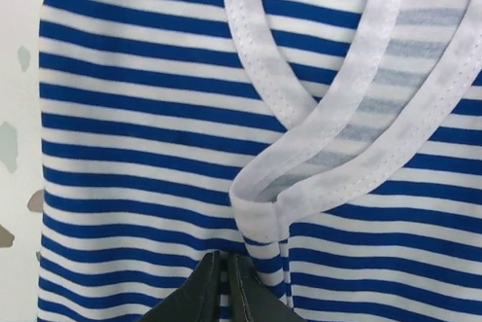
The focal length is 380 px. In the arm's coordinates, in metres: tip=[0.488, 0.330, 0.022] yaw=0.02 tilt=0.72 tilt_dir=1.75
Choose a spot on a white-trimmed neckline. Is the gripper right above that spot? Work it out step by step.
White-trimmed neckline: pixel (296, 185)
Spot straight below the gripper: (222, 262)
Gap right in the image ≈ 0.027 m
Gap up in the image ≈ 0.031 m
Image right, in the arm's axes = (cos(yaw), sin(yaw)) = (cos(0.02), sin(0.02)) = (1.000, 0.020)
Image up, in the arm's axes = (-sin(yaw), cos(yaw)) = (-0.020, 1.000)
Move = gap right × image right + gap up × image up = 0.027 × (1.000, 0.020) + 0.031 × (-0.020, 1.000) = (0.026, 0.032) m
Target = tip + move = (0.488, 0.330) + (0.026, 0.032) = (0.514, 0.362) m
Distance to move = √(0.026² + 0.032²) = 0.041 m
Lined up (within 0.02 m)? 0.041 ≥ 0.02, so no
